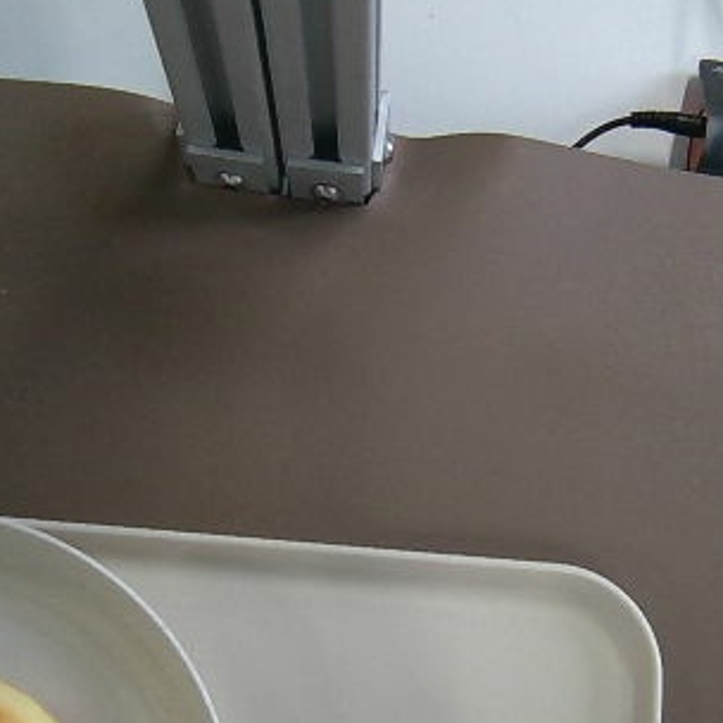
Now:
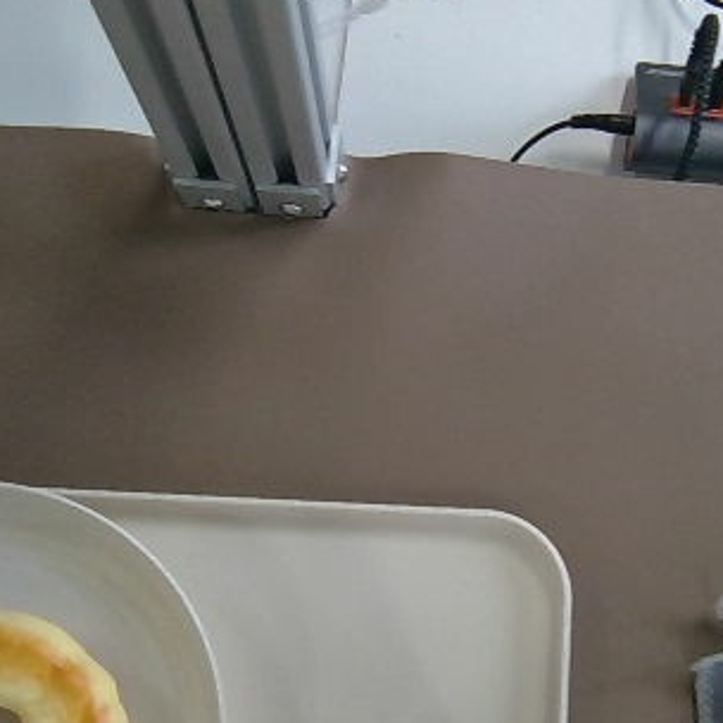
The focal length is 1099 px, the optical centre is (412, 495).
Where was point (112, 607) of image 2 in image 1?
[96, 671]
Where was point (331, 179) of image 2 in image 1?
[378, 158]
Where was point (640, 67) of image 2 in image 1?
[705, 65]
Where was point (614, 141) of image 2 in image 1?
[675, 144]
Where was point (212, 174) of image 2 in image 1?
[235, 144]
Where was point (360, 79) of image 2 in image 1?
[391, 61]
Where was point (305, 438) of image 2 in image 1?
[339, 469]
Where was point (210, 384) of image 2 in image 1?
[224, 398]
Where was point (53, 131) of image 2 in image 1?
[41, 88]
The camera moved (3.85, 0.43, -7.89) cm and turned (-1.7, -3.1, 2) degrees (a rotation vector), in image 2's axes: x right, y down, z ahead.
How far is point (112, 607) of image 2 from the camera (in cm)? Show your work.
In image 1: (96, 671)
Lens distortion: small
With the camera's turn undone = (96, 671) rotated by (1.7, 3.1, -2) degrees = (166, 645)
Shift in x = 166 − 112 = 54 px
Pixels from centre = 166 − 412 = -246 px
Depth = (focal length × move right − pixels from centre × move ahead) ÷ shift = (1099 × 3.85 − (-246) × (-7.89)) ÷ 54 = (4231.15 − 1940.94) ÷ 54 = 2290.21 ÷ 54 = 42.4 cm
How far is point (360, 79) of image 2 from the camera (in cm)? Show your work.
In image 1: (391, 61)
Lens distortion: small
With the camera's turn undone = (391, 61) rotated by (1.7, 3.1, -2) degrees = (435, 23)
Shift in x = 435 − 360 = 75 px
Pixels from centre = 435 − 412 = 23 px
Depth = (focal length × move right − pixels from centre × move ahead) ÷ shift = (1099 × 3.85 − 23 × (-7.89)) ÷ 75 = (4231.15 − (-181.47)) ÷ 75 = 4412.62 ÷ 75 = 58.8 cm
